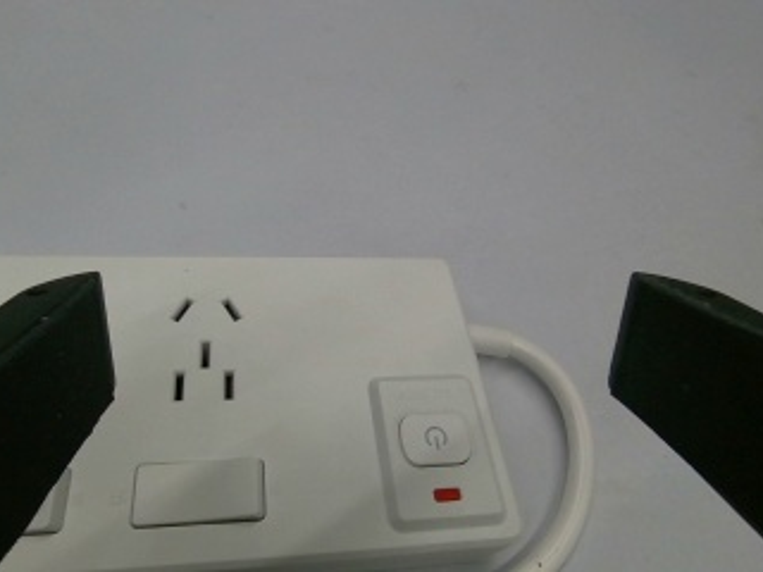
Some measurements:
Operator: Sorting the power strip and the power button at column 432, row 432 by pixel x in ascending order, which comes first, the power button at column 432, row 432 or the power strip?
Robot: The power strip
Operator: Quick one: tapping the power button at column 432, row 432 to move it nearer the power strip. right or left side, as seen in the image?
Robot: Right
